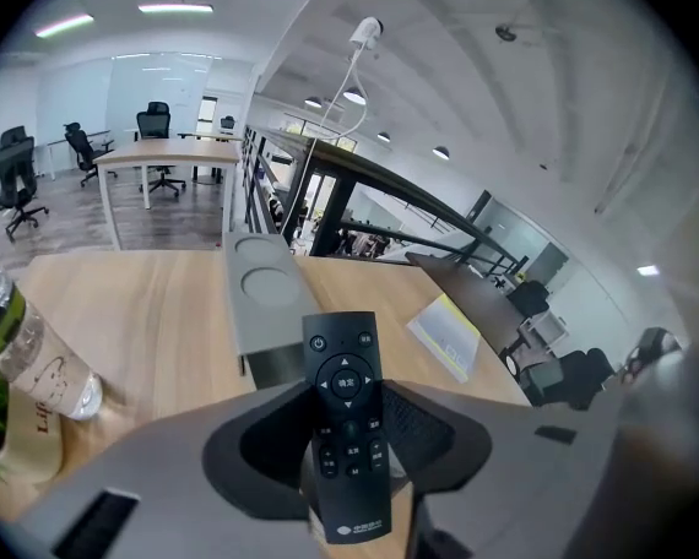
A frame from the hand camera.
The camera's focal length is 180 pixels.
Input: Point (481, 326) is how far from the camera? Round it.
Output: 0.62 m.
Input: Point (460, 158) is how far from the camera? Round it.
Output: 4.93 m.
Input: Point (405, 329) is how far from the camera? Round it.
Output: 0.41 m.
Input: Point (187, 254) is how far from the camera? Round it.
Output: 0.30 m.
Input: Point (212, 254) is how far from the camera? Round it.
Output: 0.33 m.
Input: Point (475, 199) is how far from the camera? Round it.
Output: 5.18 m.
